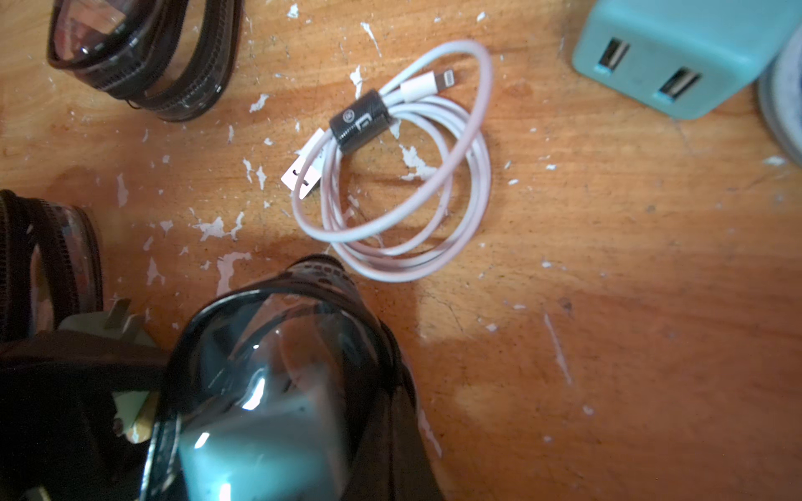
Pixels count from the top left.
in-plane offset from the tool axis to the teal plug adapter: 71 millimeters right and 96 millimeters up
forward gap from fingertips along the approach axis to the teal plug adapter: 21 millimeters
